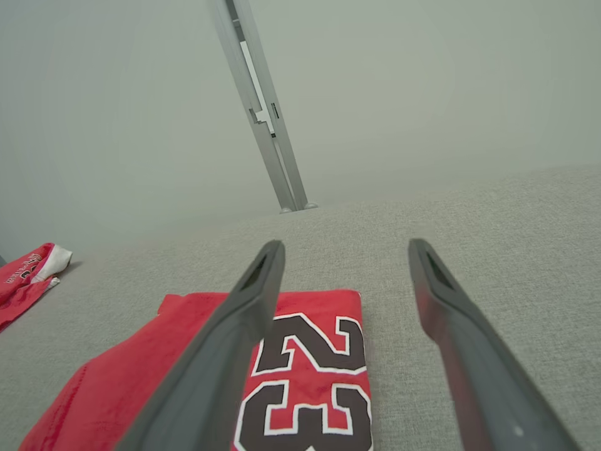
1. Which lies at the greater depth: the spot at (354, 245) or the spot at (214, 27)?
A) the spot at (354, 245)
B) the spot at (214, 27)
B) the spot at (214, 27)
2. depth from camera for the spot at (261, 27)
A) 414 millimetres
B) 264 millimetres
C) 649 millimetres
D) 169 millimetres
C) 649 millimetres
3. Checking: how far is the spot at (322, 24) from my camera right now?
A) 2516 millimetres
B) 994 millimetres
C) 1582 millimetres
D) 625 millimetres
D) 625 millimetres
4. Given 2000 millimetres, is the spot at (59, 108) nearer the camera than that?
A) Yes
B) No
A) Yes
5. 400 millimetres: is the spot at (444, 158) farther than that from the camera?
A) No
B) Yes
B) Yes
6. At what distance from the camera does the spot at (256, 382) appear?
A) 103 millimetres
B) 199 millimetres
B) 199 millimetres
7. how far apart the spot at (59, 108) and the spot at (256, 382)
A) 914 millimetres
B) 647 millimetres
A) 914 millimetres
